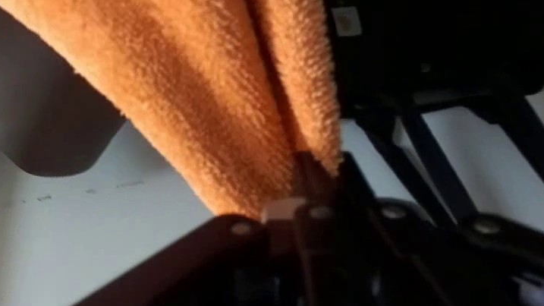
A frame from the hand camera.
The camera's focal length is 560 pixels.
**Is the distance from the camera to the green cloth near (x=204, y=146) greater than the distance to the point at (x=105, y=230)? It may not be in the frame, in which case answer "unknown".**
unknown

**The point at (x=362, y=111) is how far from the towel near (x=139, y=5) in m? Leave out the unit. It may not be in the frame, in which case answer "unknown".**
0.581

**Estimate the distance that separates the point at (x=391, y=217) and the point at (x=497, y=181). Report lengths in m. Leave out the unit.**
0.607

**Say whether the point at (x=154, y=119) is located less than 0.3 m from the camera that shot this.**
yes

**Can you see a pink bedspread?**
no

